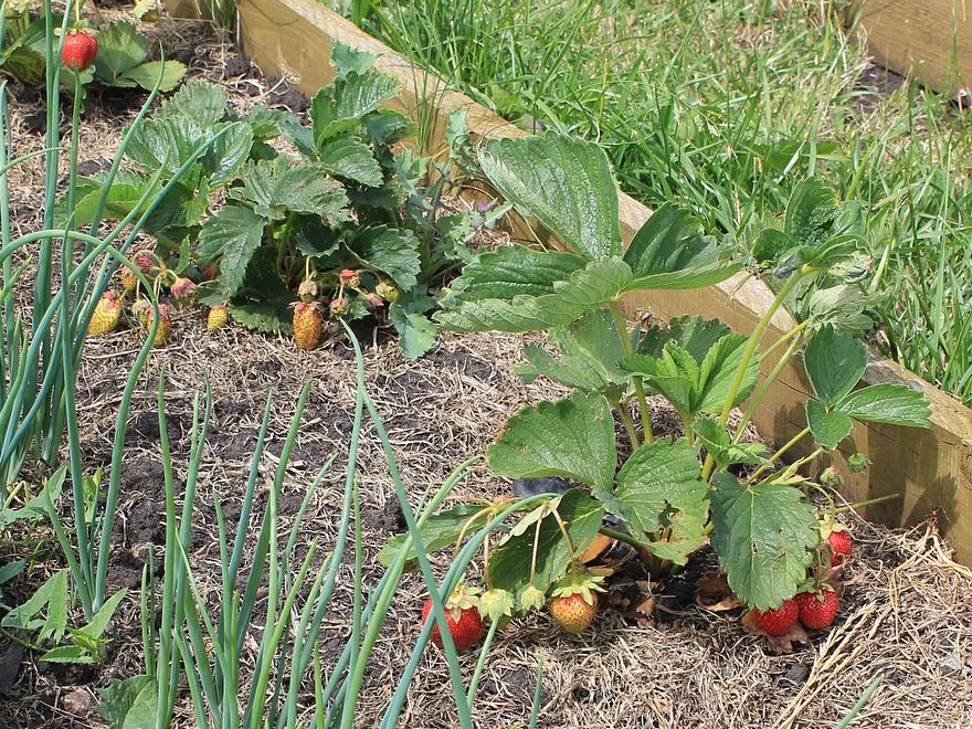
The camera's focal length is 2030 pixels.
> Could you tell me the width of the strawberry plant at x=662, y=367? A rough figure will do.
0.27 m
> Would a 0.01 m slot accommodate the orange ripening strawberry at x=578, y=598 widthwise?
No
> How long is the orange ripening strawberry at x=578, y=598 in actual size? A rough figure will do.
0.04 m
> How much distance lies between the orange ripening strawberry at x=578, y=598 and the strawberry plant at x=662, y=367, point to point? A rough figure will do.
0.13 m
